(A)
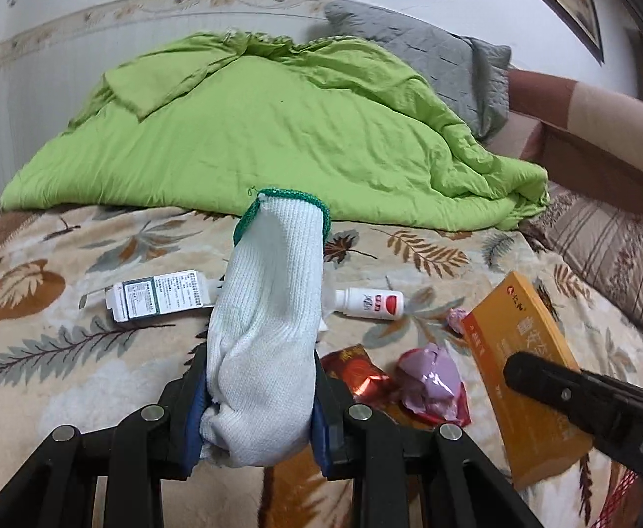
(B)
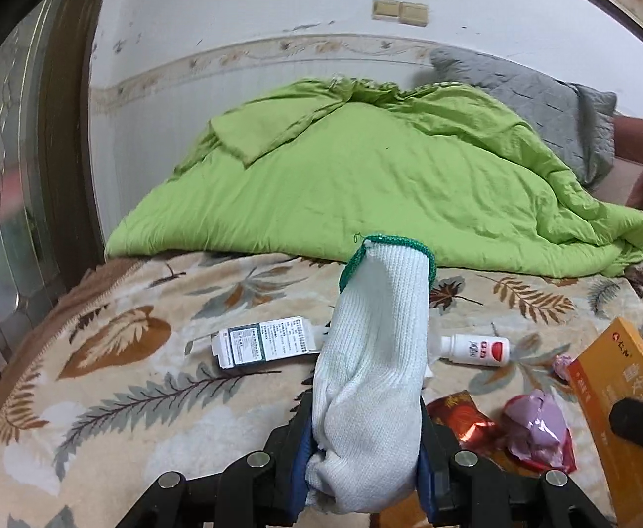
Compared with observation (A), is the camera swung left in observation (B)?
yes

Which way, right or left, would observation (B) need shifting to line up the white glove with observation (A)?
left

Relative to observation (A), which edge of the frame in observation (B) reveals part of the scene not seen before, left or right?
left

